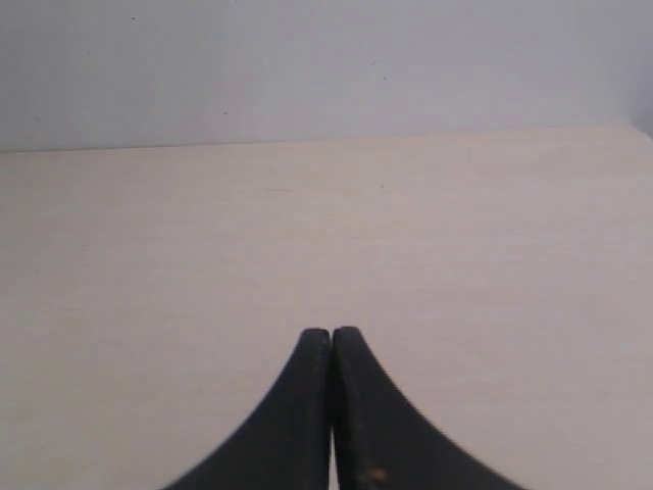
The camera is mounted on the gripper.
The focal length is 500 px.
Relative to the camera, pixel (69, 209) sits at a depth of 55.3 centimeters.
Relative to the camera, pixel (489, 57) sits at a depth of 62.2 centimeters.
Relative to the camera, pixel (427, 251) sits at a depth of 46.0 centimeters.
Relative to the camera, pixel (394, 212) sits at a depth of 52.0 centimeters.
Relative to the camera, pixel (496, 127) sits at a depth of 67.9 centimeters.
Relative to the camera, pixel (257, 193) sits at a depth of 56.9 centimeters.
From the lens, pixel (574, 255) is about 44.5 centimeters away.
